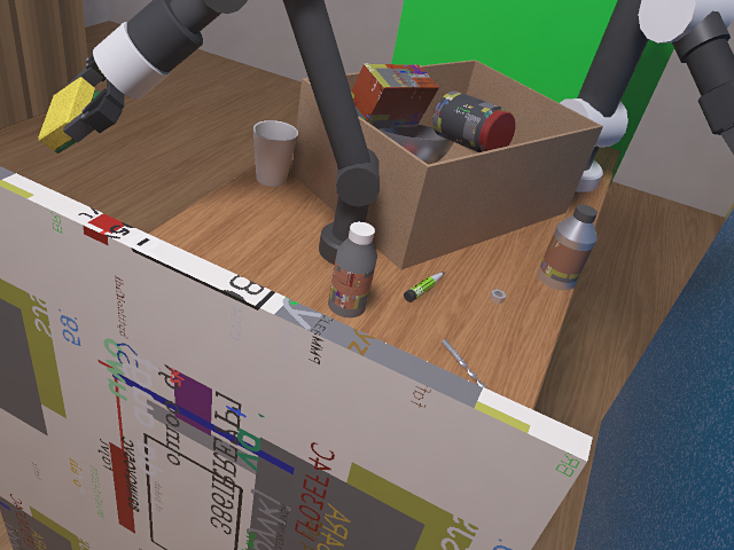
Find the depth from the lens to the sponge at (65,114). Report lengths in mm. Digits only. 756
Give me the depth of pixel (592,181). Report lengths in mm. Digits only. 1207
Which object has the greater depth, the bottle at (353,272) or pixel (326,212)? pixel (326,212)
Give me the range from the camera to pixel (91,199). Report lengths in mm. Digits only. 2276
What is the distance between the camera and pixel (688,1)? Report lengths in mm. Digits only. 935
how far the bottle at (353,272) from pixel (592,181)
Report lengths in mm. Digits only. 650
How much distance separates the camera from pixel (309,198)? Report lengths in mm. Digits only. 1030
